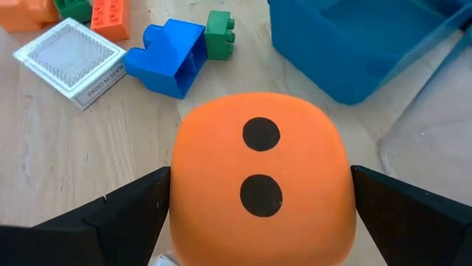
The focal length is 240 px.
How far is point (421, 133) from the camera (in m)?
0.192
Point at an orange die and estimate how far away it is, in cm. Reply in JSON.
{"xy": [257, 193], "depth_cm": 9.0}
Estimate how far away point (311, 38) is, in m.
0.185
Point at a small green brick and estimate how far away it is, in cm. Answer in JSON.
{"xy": [220, 33], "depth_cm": 21.1}
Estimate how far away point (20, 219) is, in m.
0.173
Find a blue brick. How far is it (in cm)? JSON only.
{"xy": [169, 55], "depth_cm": 20.1}
